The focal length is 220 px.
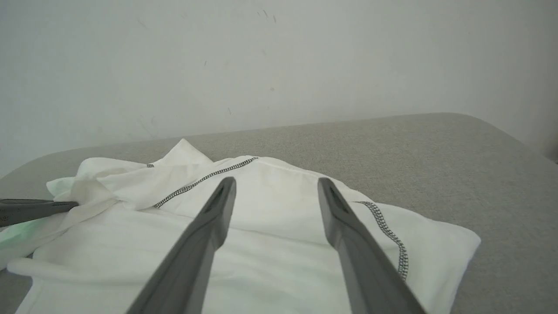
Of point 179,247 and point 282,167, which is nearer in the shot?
point 179,247

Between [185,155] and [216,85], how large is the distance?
0.30m

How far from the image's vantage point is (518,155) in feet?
1.00

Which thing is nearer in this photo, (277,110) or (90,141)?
(277,110)

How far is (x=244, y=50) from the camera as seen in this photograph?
0.51 metres

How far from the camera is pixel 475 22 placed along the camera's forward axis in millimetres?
465

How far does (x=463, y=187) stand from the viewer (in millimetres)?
261

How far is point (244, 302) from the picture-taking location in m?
0.18

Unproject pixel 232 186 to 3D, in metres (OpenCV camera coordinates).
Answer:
(-0.021, 0.014, 0.102)

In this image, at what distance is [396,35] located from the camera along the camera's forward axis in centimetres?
48.7

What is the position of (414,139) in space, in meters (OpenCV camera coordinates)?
(0.236, -0.030, 0.367)

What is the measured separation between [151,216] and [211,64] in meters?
0.40

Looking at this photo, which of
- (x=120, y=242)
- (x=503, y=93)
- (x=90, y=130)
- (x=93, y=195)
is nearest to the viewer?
(x=120, y=242)

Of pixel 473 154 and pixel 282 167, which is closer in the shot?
pixel 282 167

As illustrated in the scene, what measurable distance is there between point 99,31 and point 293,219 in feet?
2.04

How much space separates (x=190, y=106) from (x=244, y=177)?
1.388 feet

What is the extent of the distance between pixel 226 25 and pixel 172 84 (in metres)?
0.21

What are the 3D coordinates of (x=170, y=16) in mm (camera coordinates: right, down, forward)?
(-239, -311, 467)

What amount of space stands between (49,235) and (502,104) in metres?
1.02

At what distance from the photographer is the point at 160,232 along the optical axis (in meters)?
0.24

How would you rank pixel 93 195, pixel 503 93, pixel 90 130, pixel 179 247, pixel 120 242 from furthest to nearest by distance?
pixel 90 130
pixel 503 93
pixel 93 195
pixel 120 242
pixel 179 247

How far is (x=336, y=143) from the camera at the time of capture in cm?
37.6

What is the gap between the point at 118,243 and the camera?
24.0 cm
